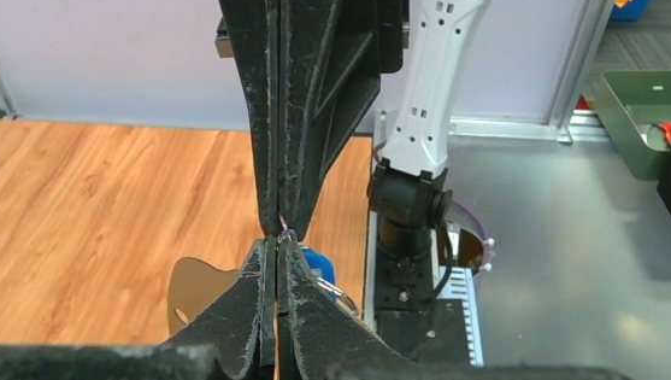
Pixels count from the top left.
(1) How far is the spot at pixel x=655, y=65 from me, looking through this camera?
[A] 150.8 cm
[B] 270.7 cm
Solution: [B]
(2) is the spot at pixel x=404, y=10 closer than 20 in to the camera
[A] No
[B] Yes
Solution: [B]
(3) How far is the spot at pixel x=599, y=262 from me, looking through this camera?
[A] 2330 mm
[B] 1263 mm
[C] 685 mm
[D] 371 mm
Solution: [C]
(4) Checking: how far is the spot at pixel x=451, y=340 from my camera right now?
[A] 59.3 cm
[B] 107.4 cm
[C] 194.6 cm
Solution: [A]
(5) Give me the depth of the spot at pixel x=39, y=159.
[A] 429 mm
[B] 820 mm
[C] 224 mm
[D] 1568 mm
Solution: [B]
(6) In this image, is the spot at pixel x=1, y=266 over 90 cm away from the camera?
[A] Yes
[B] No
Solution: [B]
